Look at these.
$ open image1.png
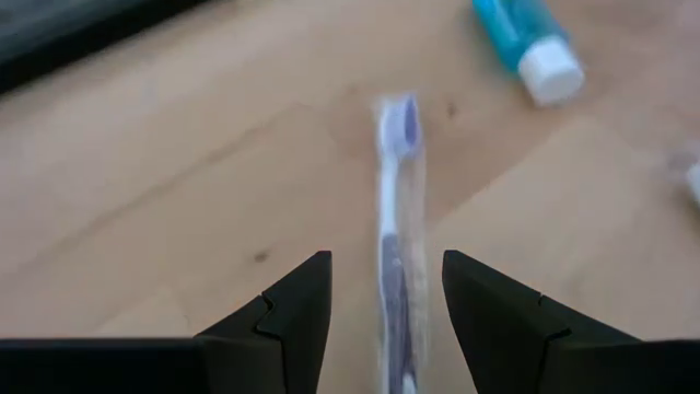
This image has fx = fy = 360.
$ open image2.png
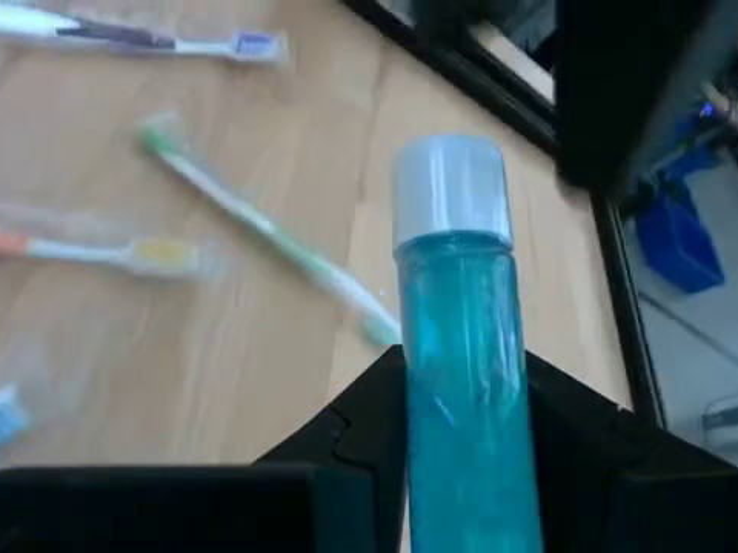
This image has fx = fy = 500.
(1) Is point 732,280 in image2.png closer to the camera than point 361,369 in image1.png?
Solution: no
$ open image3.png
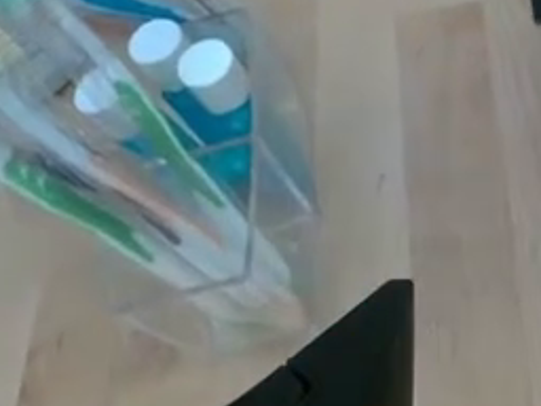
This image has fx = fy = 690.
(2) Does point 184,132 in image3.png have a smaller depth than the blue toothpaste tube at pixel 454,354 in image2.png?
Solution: no
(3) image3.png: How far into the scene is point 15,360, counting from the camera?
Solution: 36.1 centimeters
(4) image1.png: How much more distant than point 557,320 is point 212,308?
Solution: 6.7 centimeters
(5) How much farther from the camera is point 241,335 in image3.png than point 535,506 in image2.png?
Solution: 24.8 centimeters
